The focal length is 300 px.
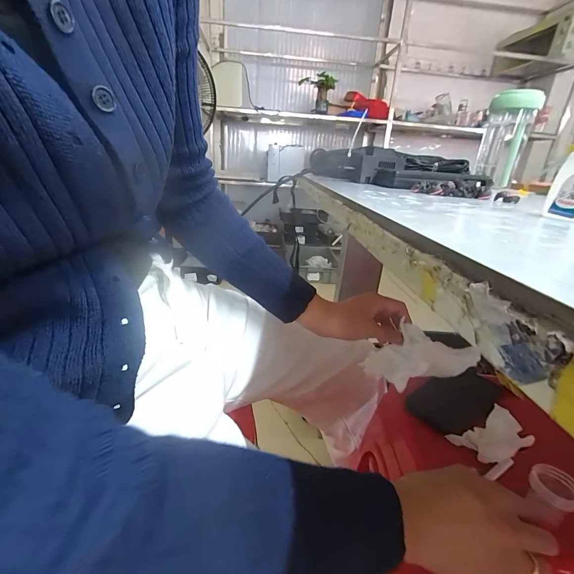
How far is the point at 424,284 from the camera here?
13.4 centimetres

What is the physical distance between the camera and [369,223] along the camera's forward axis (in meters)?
0.21

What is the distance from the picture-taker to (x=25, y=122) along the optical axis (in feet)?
0.39

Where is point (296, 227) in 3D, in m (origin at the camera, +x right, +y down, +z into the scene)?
(0.085, -0.524, 2.642)

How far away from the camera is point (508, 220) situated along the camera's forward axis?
11.84 inches

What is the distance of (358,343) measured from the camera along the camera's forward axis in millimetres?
509

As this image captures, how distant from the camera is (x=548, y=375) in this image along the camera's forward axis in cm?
7.4

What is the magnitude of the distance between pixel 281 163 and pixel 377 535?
99.78 inches

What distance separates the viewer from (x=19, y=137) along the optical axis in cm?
11.8

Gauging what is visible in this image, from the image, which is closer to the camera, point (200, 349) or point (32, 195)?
point (32, 195)

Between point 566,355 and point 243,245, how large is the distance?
0.31 meters

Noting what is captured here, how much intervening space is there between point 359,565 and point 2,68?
31.6 cm

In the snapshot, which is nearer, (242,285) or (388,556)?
(388,556)

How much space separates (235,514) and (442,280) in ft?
0.45

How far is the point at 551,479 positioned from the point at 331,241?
2466mm

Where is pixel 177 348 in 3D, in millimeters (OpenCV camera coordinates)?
(-109, 61, 299)

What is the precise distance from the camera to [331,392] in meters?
0.54

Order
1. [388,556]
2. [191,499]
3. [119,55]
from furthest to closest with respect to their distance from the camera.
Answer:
[388,556] > [119,55] > [191,499]

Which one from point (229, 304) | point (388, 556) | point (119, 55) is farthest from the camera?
point (229, 304)

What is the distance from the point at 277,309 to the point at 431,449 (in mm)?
253

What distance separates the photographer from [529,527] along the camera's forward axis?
0.23 m

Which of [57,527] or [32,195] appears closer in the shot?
[57,527]

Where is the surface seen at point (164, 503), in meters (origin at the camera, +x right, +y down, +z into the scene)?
(-0.048, 0.085, 0.118)
